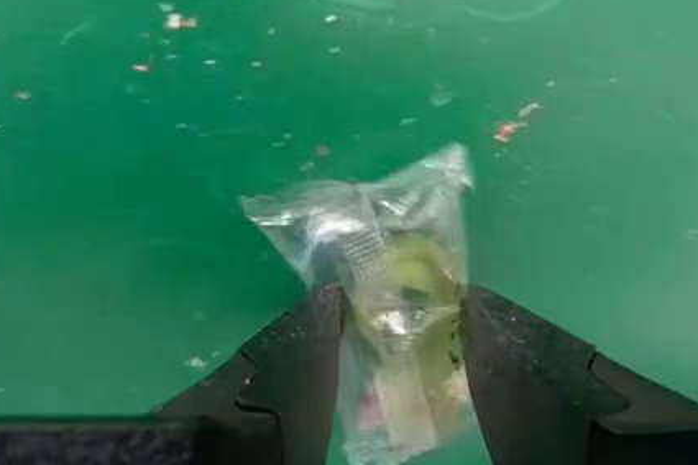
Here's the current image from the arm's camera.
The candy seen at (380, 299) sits 105 mm from the camera.
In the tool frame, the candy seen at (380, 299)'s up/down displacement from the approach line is 3 mm up.
